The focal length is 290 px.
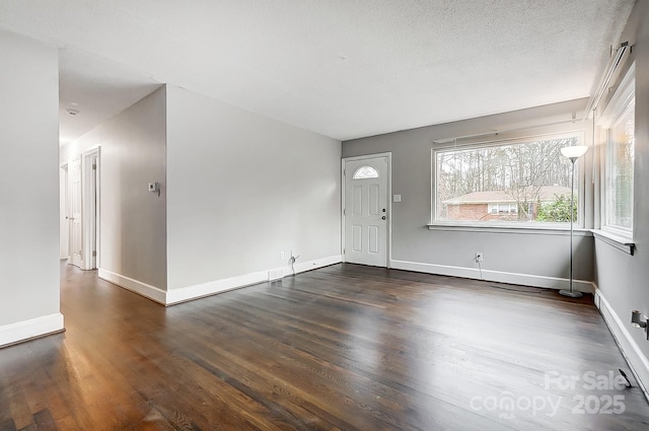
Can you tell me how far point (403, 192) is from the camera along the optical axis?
5188 millimetres

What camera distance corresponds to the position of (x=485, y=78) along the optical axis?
123 inches

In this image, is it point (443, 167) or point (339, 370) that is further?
point (443, 167)

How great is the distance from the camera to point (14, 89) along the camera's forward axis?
2354mm

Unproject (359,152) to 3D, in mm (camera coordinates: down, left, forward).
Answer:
(-1229, -684, 5754)

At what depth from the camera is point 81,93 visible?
3467 millimetres

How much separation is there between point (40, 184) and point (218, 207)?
167cm

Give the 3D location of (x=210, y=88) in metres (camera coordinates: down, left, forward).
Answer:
(-1.47, 1.32, 3.41)

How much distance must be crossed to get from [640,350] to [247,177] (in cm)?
406

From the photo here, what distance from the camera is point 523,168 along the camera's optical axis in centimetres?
417

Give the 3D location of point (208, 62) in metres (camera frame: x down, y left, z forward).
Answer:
(-1.45, 1.10, 2.79)

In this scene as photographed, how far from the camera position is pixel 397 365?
200cm

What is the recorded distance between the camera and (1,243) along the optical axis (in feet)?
7.47

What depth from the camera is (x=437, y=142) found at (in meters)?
4.79

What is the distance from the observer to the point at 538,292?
3750 mm

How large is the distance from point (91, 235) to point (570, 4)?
266 inches

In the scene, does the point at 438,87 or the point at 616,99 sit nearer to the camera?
the point at 616,99

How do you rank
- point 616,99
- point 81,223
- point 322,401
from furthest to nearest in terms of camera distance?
point 81,223 → point 616,99 → point 322,401

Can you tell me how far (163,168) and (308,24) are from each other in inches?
87.1

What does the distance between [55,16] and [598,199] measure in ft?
18.1

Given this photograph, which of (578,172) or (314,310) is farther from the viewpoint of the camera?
(578,172)

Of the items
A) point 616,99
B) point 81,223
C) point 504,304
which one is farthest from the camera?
point 81,223

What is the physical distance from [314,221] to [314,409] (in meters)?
3.90
